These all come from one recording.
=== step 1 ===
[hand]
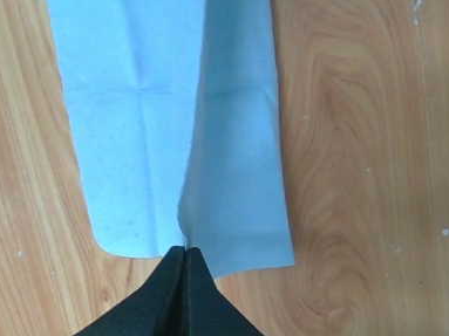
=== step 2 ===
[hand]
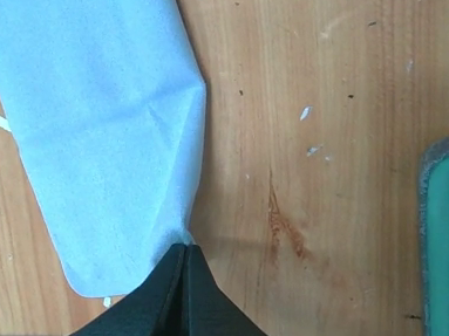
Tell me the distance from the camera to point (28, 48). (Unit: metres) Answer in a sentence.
The distance between the lens and point (28, 48) is 0.157 m.
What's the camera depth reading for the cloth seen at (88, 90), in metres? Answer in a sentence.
The camera is separated from the cloth seen at (88, 90) by 0.156 m.
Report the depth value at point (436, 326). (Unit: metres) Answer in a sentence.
From where the picture was taken, point (436, 326) is about 0.138 m away.
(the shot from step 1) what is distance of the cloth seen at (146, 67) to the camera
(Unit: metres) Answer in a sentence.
The cloth seen at (146, 67) sits 0.170 m from the camera.
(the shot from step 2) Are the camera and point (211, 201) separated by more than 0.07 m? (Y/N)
Y
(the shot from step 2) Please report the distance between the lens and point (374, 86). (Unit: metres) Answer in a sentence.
The camera sees point (374, 86) at a depth of 0.137 m.
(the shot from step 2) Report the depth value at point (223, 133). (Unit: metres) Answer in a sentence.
The distance between the lens and point (223, 133) is 0.151 m.
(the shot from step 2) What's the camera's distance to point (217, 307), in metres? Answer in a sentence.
Point (217, 307) has a depth from the camera of 0.096 m.
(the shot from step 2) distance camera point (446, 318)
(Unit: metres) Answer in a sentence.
The camera is separated from point (446, 318) by 0.142 m.
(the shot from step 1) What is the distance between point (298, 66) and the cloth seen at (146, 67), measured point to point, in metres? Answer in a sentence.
Point (298, 66) and the cloth seen at (146, 67) are 0.050 m apart.
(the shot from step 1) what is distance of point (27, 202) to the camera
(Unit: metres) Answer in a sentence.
From the look of it, point (27, 202) is 0.199 m from the camera.
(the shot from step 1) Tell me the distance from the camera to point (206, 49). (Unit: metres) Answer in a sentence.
Point (206, 49) sits 0.162 m from the camera.
